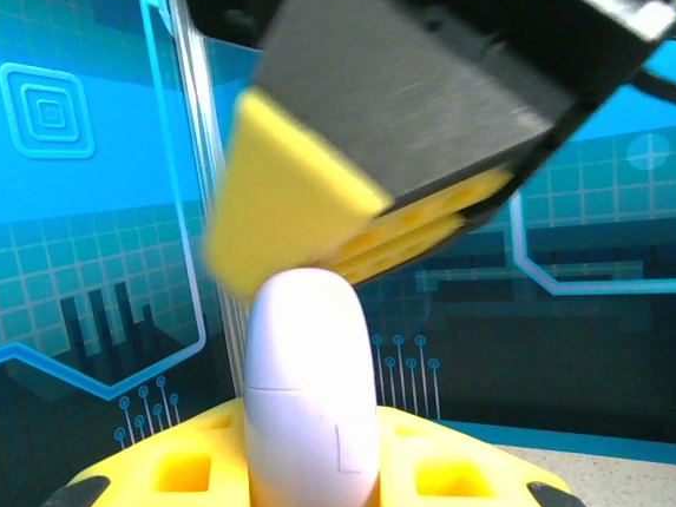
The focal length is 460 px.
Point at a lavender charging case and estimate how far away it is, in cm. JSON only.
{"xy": [310, 429], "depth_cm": 6.1}
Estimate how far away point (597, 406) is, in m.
0.633
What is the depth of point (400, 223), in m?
0.086
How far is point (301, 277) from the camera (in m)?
0.073
